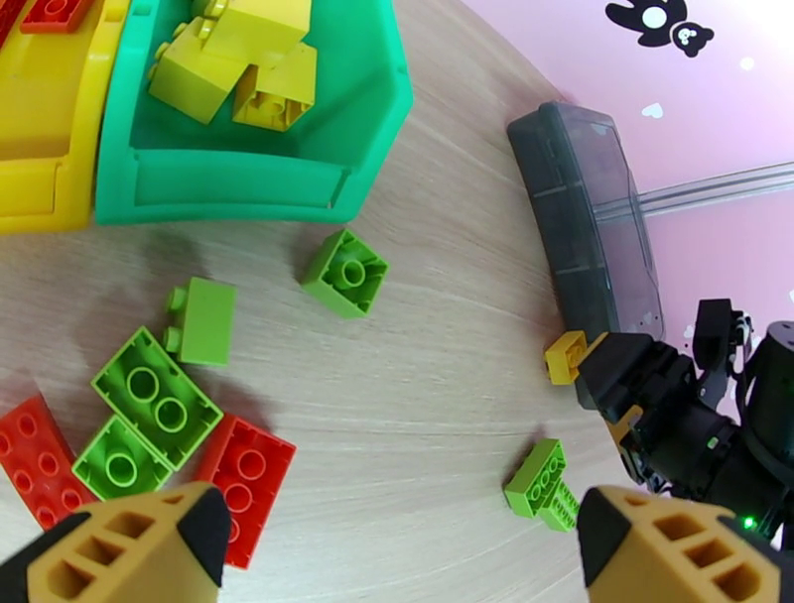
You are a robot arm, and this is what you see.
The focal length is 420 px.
Looking at this photo's reflection in a mirror, which side of the picture is the green container at <169, 166> on, right or left? right
Would tapping the green container at <169, 166> from the right move it closer to the middle of the image? no
